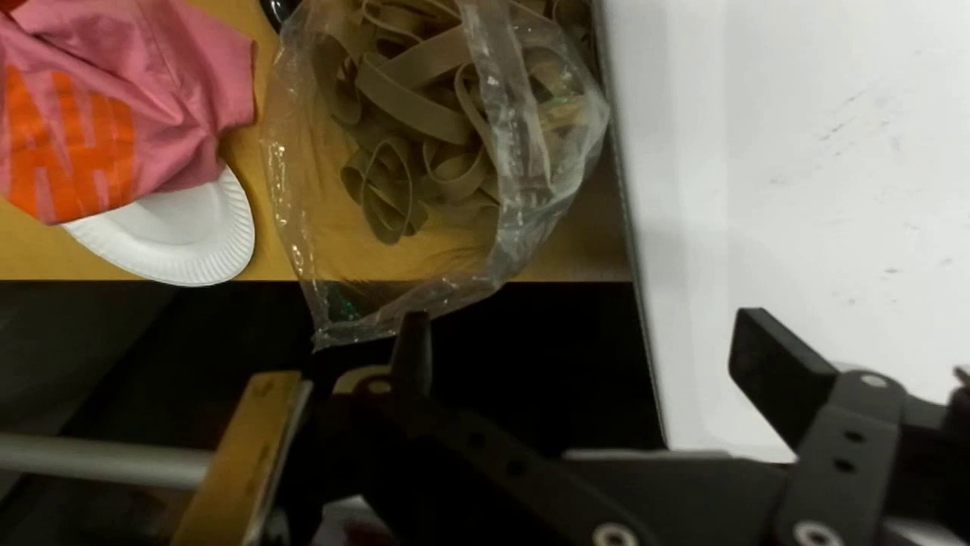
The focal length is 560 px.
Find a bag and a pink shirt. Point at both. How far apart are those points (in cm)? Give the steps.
Bag: at (436, 118), depth ≈ 22.0 cm
Pink shirt: at (126, 89), depth ≈ 37.5 cm
Difference across the image ≈ 23.1 cm
Depth difference = 37.5 − 22.0 = 15.5 cm
Straight-line distance = √(difference across the image² + depth difference²) = √(23.1² + 15.5²) = 27.8 cm
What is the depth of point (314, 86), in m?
0.238
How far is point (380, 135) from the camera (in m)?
0.249
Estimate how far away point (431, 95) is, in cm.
22.0
